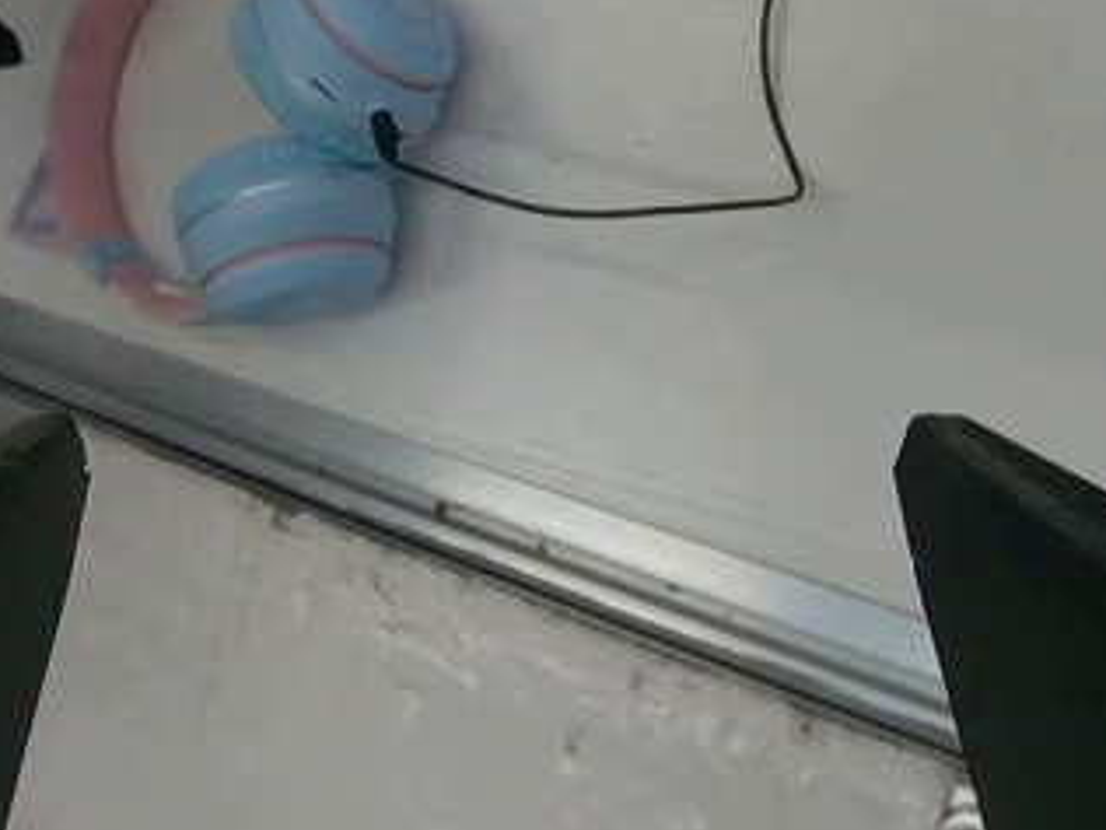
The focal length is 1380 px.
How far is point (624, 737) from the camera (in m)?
0.465
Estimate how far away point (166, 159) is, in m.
0.602
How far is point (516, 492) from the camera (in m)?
0.503
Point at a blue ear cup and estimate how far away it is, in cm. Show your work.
Position in the image: (281, 222)
Edge pixels: (180, 229), (393, 229)
Size in pixels = 393 - 180 = 213 px
True size ≈ 7.8 cm
Distance from the camera = focal length * true size / size in pixels = 1380 * 7.8 / 213 = 50.5 cm
